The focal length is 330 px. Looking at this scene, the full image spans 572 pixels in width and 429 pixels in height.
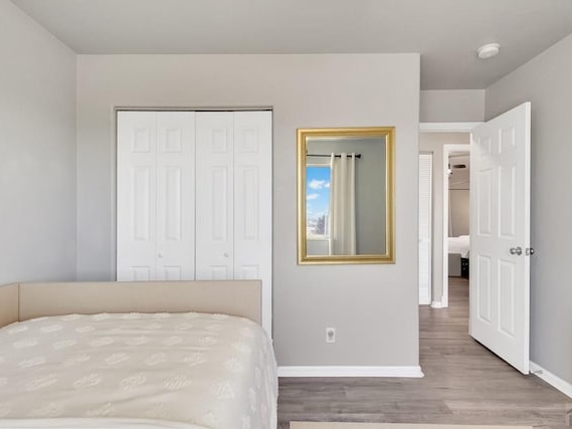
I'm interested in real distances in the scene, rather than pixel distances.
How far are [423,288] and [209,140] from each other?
11.1 feet

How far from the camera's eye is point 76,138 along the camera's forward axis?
8.22ft

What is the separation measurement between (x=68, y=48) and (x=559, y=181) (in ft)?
11.9

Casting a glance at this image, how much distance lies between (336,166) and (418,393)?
1.69 metres

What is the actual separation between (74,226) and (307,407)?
82.8 inches

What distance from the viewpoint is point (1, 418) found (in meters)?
0.85

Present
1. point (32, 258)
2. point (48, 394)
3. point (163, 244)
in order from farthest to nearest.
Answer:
point (163, 244) > point (32, 258) > point (48, 394)

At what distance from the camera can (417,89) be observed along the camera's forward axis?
2494 mm

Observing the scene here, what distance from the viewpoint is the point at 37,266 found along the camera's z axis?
210 cm

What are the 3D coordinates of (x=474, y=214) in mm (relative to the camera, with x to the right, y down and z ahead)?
(1766, 0, 3113)

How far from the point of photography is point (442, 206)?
4309 mm

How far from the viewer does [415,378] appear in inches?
96.3

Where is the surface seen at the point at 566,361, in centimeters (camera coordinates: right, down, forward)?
(191, 100, 228)

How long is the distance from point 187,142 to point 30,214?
111 cm

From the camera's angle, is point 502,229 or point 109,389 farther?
point 502,229

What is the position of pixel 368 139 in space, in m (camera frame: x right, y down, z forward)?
(0.63, -0.58, 2.54)

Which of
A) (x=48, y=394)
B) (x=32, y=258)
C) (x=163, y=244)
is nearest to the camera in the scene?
(x=48, y=394)

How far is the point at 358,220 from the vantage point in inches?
101

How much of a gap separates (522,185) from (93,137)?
10.6ft

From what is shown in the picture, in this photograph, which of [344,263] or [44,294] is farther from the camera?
[344,263]

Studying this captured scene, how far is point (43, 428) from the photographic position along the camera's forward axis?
0.78 m

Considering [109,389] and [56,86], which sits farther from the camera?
[56,86]

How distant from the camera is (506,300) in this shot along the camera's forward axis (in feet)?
8.60
